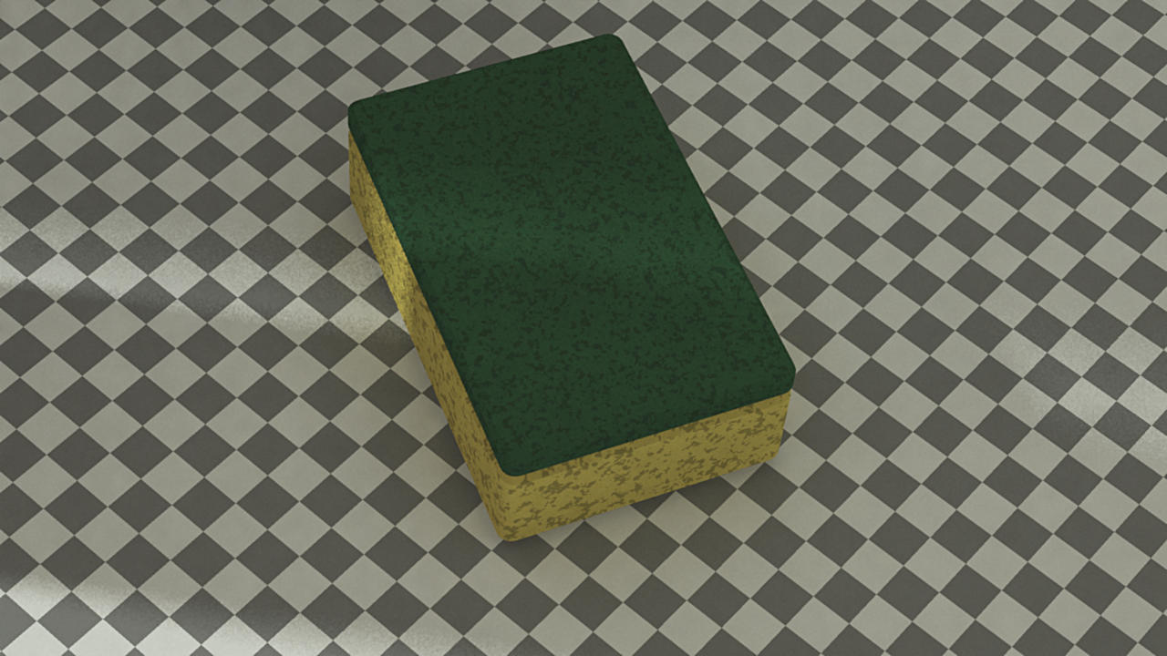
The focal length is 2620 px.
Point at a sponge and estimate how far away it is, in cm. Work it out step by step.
Position in the image: (566, 285)
Edge pixels: (478, 67), (664, 492)
Apparent span = √((664 − 478)² + (492 − 67)²) = 464 px
Real span ≈ 9.0 cm
Distance = focal length × real span / apparent span = 2620 × 9.0 / 464 = 50.8 cm
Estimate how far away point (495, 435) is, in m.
0.453
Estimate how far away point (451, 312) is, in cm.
46.7
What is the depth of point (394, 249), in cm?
48.7
